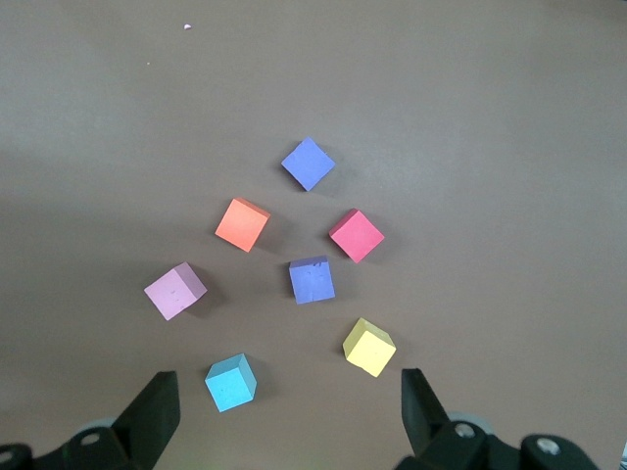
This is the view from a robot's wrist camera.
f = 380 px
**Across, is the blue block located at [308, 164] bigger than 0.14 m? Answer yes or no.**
No.

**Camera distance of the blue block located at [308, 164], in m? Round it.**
0.57 m.

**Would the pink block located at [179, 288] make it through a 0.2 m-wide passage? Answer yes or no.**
Yes.

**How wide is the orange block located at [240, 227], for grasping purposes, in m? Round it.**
0.06 m.

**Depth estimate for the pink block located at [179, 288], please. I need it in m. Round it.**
0.58 m.

